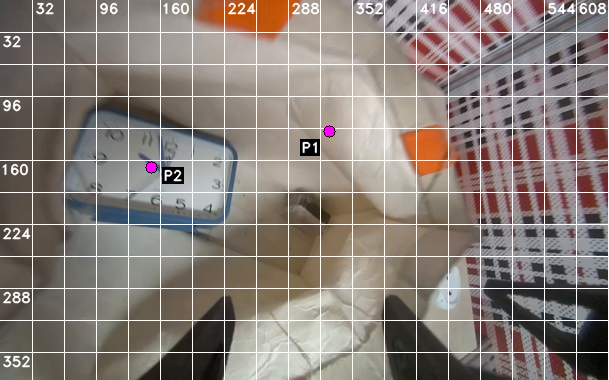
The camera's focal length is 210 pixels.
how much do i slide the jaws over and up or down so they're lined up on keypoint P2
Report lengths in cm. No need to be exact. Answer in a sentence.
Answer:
That's 17 cm left and 0 cm up.
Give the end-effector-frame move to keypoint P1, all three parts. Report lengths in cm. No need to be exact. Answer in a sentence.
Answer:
Keypoint P1 is 2 cm right, 4 cm up and 15 cm forward.
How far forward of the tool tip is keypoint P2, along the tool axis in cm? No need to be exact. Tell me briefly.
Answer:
Estimated 15 cm.
